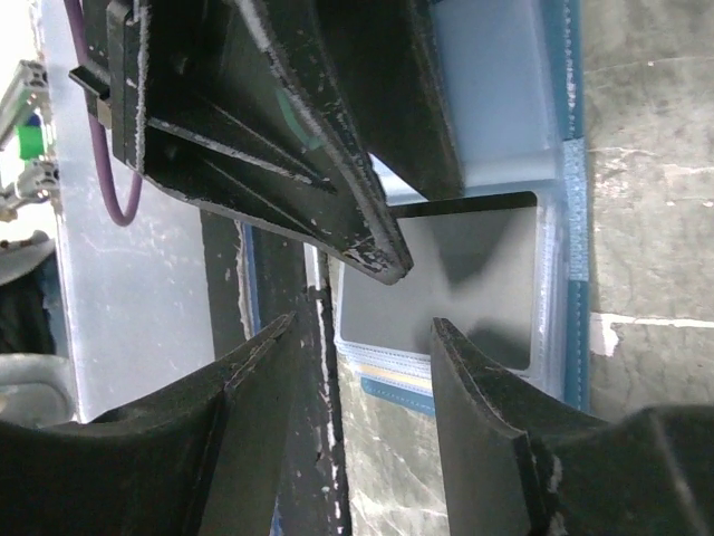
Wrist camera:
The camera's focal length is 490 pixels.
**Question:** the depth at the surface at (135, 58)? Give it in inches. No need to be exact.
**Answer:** ~4 in

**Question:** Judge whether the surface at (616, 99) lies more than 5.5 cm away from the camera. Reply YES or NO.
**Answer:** YES

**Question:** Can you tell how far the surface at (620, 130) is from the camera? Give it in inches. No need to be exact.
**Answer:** ~5 in

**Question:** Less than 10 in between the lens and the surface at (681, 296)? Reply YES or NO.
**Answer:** YES

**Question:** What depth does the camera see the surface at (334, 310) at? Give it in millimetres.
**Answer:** ~242 mm

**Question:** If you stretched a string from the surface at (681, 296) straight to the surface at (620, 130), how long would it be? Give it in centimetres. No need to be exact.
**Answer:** ~5 cm

